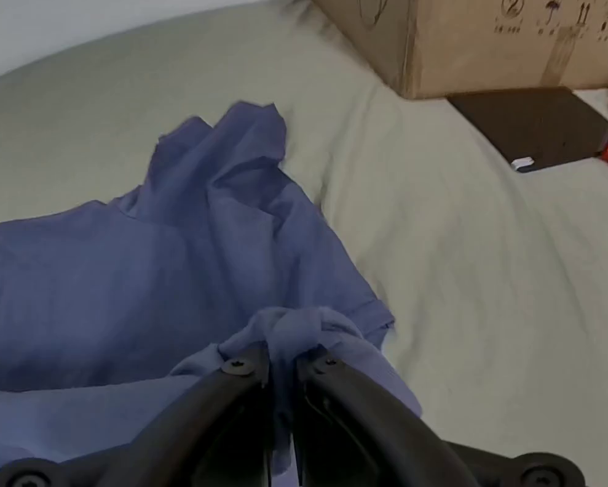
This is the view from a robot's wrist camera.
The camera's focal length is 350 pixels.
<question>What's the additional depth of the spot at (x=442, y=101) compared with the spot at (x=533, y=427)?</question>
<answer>Approximately 0.233 meters.</answer>
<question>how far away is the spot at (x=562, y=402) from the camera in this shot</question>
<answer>Approximately 0.197 meters.</answer>
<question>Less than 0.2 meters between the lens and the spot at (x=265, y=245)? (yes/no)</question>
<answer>No.</answer>
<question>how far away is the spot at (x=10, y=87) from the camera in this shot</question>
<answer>Approximately 0.598 meters.</answer>
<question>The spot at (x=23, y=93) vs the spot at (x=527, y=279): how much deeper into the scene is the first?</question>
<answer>Approximately 0.294 meters.</answer>
